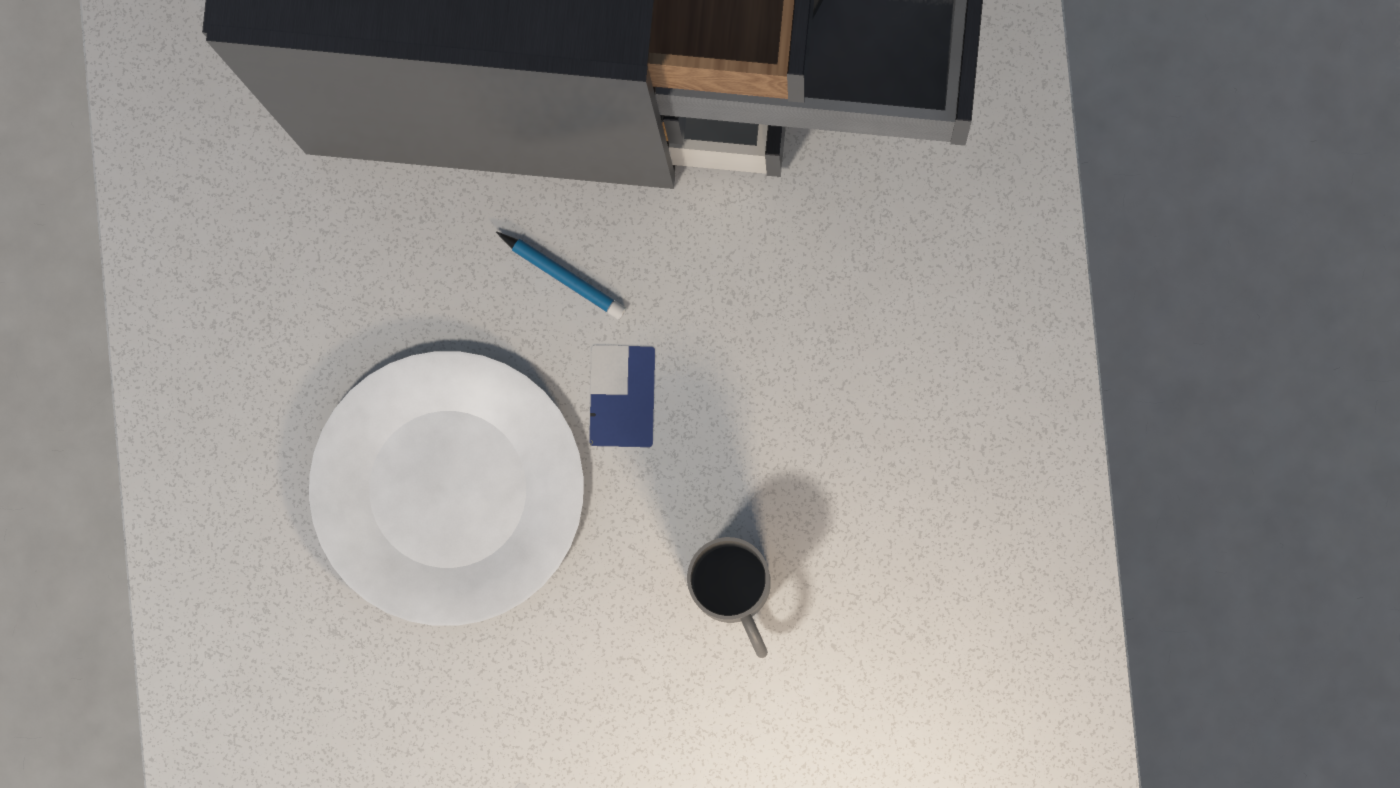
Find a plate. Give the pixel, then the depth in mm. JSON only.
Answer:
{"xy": [446, 488], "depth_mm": 3864}

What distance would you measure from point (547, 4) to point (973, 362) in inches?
29.39

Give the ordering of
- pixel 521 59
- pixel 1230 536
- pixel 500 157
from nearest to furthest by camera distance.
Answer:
1. pixel 521 59
2. pixel 500 157
3. pixel 1230 536

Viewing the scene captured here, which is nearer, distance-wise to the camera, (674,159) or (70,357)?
(674,159)

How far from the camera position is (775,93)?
3376 mm

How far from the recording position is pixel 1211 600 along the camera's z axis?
14.721 ft

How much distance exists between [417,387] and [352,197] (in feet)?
0.57

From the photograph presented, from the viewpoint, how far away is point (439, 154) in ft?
12.46

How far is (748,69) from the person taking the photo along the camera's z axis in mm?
3284

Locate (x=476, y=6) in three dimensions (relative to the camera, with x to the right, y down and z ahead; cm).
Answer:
(-16.0, -27.7, 325.1)

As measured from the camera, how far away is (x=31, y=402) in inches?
178.39

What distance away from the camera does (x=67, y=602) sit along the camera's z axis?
4.51 m

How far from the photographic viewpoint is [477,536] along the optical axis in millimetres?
3860

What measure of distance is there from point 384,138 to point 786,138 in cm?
36.7

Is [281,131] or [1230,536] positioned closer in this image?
[281,131]

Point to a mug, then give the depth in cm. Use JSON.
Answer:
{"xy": [731, 584], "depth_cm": 385.2}

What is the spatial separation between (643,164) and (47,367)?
1018 millimetres

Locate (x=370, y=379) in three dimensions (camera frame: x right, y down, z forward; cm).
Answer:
(-27.9, -1.2, 385.7)

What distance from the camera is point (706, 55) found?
340.0 centimetres
